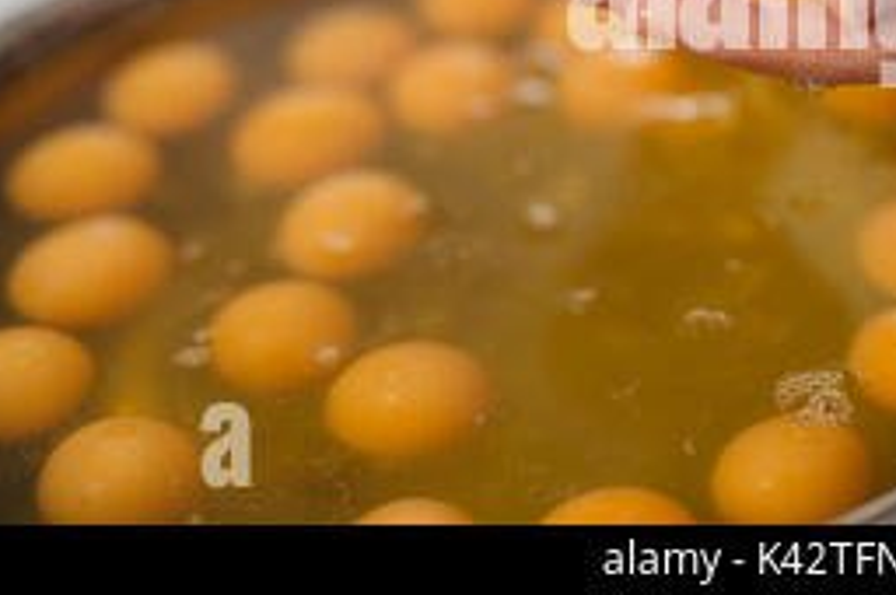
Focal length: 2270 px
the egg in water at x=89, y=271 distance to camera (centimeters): 60.9
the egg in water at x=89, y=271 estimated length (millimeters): 46
